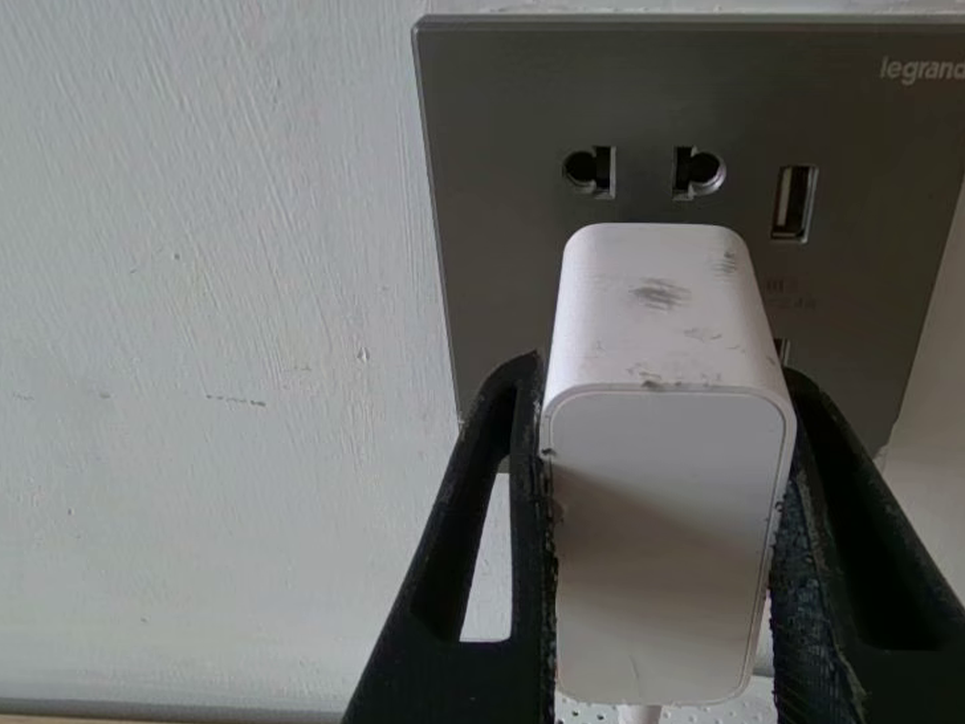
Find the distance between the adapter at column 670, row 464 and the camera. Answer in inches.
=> Approximately 4.0 inches.
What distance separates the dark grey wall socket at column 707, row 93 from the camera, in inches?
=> The depth is 4.9 inches.
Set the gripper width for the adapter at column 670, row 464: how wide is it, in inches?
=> Approximately 1.1 inches.
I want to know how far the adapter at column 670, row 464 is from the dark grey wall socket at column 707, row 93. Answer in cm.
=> Straight line: 5.8 centimeters.
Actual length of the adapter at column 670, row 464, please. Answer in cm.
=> I'd put the adapter at column 670, row 464 at 7.2 centimeters.
